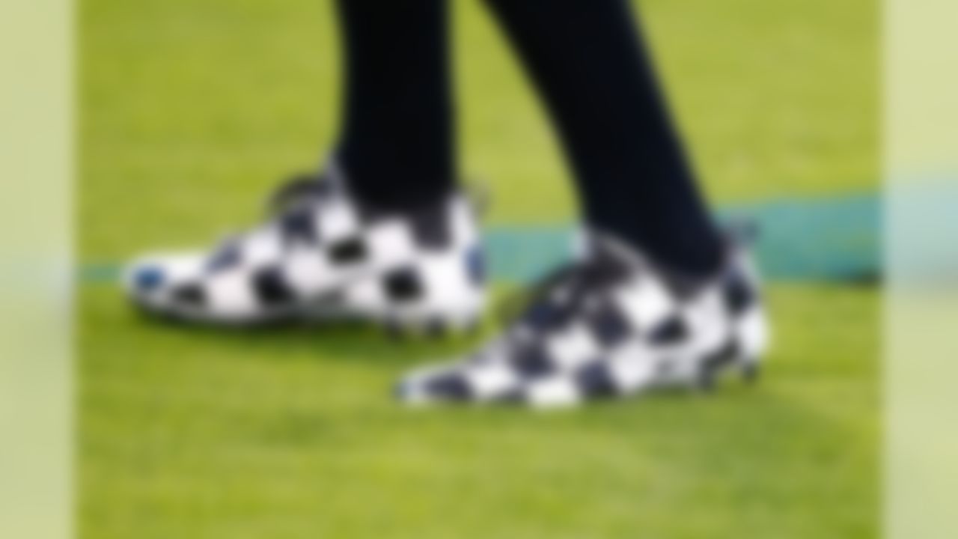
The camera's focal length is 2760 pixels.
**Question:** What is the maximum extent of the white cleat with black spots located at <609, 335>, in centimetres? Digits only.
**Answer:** 29.0

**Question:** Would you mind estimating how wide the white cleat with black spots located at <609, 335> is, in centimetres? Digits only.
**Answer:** 12.4

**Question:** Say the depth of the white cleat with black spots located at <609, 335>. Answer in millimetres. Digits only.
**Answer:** 2142

